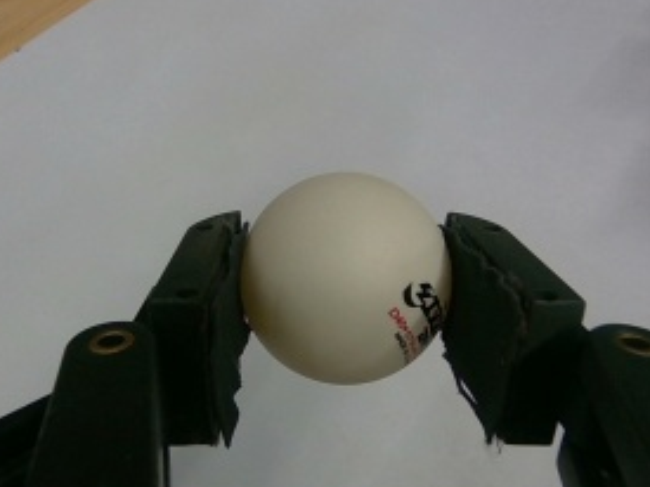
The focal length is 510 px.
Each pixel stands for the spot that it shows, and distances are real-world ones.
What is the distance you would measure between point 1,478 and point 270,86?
279 mm

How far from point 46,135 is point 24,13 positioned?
14.0 centimetres

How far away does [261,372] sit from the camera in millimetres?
233

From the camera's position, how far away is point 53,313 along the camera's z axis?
23.7 cm

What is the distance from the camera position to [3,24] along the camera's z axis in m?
0.348

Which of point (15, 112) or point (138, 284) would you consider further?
point (15, 112)

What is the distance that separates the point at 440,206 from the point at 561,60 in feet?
0.475

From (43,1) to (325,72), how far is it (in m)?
0.222

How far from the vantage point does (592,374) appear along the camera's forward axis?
2.76 inches

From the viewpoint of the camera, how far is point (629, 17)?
360 millimetres

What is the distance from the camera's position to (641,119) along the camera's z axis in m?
0.319

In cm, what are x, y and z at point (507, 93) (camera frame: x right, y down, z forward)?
(11.1, -9.2, 32.1)

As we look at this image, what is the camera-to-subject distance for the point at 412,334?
8.8cm

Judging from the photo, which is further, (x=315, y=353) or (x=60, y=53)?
(x=60, y=53)

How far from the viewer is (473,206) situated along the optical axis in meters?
0.282

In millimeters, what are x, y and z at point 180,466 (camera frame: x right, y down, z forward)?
(-61, 94, 212)

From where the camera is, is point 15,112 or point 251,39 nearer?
point 15,112
